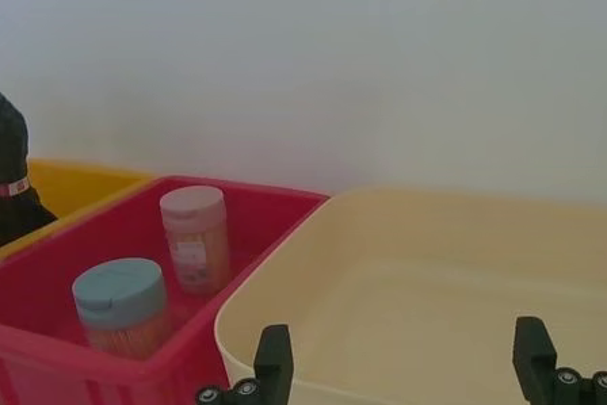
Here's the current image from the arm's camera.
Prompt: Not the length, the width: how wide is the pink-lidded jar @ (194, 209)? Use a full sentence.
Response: In reality, the pink-lidded jar @ (194, 209) is 4.5 centimetres wide.

